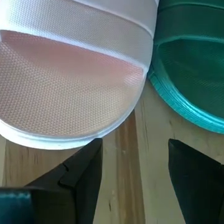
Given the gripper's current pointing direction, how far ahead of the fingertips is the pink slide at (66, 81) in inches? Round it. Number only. 1
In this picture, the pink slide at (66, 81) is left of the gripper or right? left
